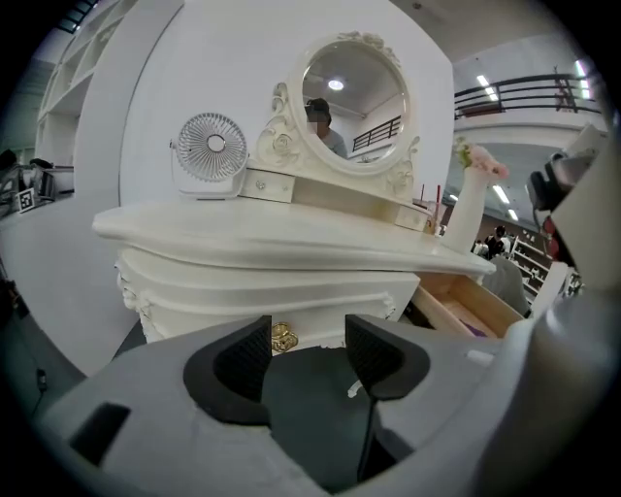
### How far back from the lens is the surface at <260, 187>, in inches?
approx. 14.6 inches

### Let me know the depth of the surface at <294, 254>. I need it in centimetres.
approx. 14.1 centimetres

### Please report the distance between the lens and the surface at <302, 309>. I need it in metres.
approx. 0.150 metres

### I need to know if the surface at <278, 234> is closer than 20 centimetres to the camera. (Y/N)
Y

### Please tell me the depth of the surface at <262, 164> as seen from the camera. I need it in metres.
approx. 0.444 metres

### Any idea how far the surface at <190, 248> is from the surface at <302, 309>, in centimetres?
approx. 12.6 centimetres

